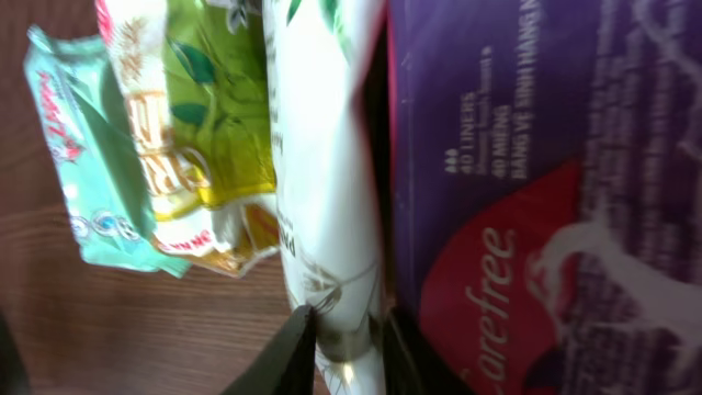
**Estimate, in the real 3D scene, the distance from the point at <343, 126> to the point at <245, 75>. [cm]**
6.4 cm

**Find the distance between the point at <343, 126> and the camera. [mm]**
76 mm

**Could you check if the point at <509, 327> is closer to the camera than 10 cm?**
yes

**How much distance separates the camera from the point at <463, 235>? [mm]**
70 mm

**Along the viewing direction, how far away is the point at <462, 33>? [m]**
0.061 m

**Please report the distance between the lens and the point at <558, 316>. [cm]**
6.4 cm

